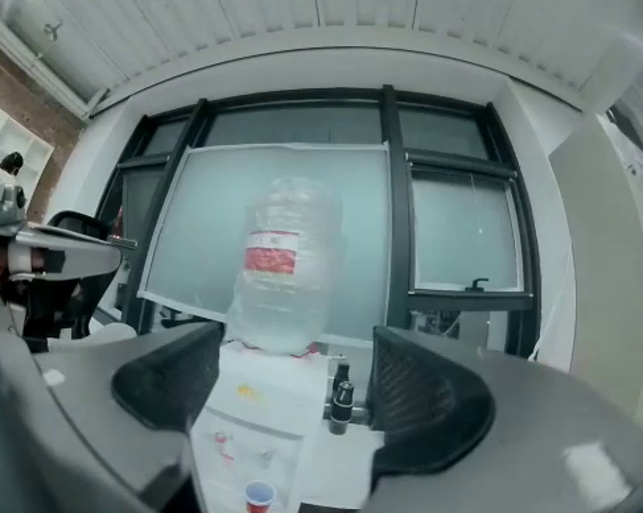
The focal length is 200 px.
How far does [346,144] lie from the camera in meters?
1.232

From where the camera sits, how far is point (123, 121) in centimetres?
122.0

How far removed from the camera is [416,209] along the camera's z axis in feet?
3.693

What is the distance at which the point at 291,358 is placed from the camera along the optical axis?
0.472 m

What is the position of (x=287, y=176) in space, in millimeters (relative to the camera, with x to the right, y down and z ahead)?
(-219, -528, 1221)

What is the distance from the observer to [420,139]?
4.225 ft

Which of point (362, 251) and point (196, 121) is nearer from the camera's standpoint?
point (362, 251)

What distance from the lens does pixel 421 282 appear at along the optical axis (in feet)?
3.440

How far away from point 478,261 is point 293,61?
1.858m

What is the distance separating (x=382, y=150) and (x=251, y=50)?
52.04 inches

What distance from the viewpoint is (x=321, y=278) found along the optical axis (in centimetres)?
47.7

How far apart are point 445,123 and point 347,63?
3.007 ft

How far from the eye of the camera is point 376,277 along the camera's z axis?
1.082m

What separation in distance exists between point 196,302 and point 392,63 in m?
2.155

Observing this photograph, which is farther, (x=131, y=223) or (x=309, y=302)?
(x=131, y=223)

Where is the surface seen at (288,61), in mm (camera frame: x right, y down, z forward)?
(-203, -1460, 1065)

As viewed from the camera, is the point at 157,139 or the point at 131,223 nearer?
the point at 131,223
